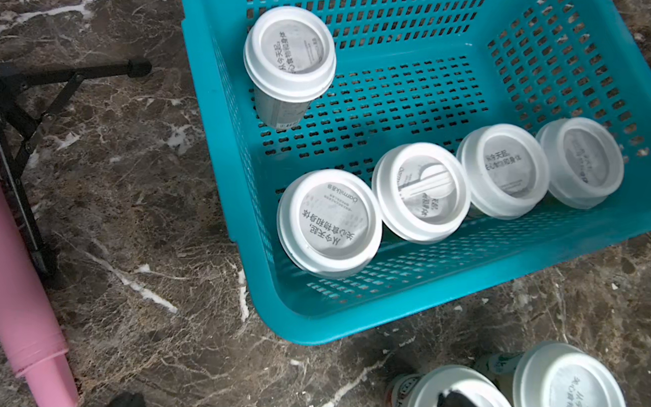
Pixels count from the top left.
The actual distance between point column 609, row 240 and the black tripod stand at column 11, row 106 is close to 41.2 cm.
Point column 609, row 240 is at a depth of 24.5 cm.
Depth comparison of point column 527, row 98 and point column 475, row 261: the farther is point column 527, row 98.
